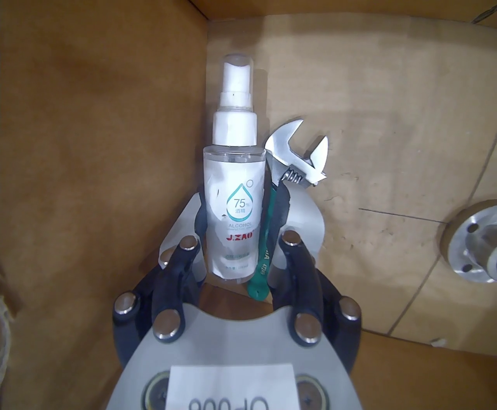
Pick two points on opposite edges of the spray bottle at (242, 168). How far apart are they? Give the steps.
Actual size ≈ 3.4 cm
Edge pixels: (204, 168), (264, 168)
Size in the image = 264 − 204 = 60 px
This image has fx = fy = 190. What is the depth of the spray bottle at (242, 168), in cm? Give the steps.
Depth = focal length × actual size ÷ size in the image = 190 × 3.4 ÷ 60 = 10.8 cm
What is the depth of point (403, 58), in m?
0.083
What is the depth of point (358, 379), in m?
0.120
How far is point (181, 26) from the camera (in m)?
0.094
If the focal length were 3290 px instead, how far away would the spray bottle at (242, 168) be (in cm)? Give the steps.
Depth = focal length × actual size ÷ size in the image = 3290 × 3.4 ÷ 60 = 186.4 cm
